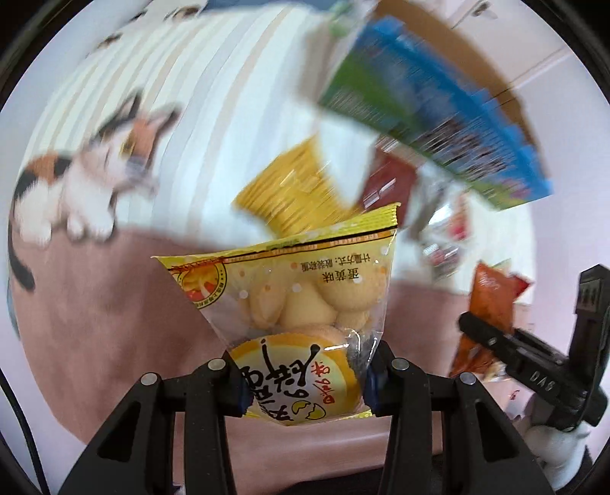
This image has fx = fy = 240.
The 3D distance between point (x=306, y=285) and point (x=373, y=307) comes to 24mm.
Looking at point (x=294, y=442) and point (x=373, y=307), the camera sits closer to point (x=373, y=307).
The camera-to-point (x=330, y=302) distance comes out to 76mm.
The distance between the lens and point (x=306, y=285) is 76mm.
